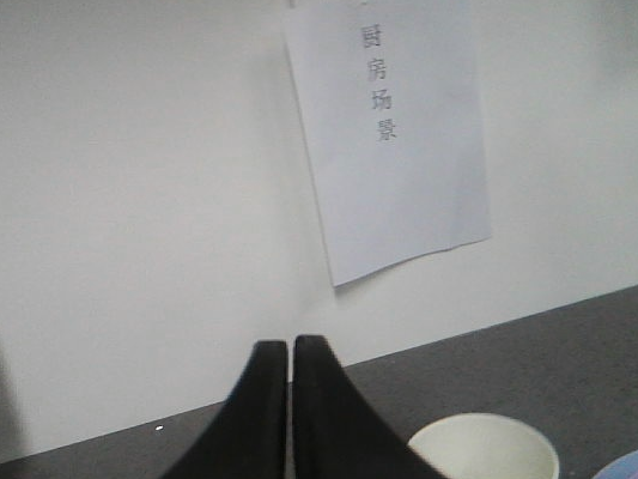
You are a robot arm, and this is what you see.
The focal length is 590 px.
Q: nearer the camera? point (356, 454) or point (524, 50)
Reply in plain English.
A: Pretty sure it's point (356, 454).
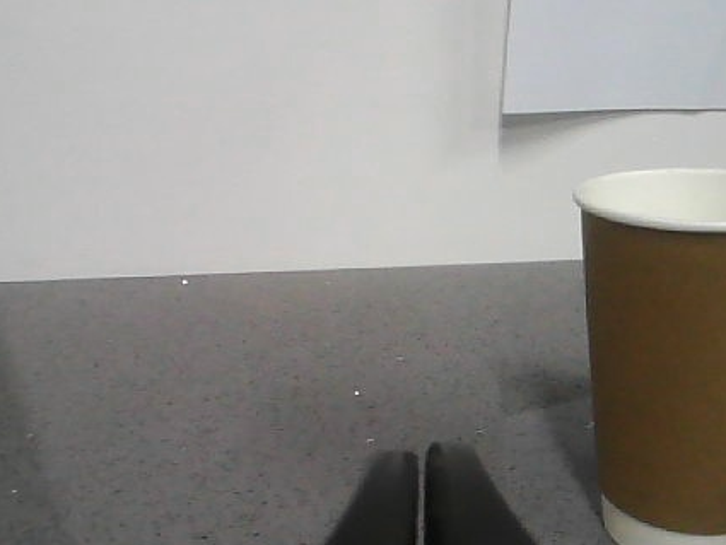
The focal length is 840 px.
Q: nearer the camera? point (446, 407) or point (496, 270)
Reply in plain English.
A: Pretty sure it's point (446, 407).
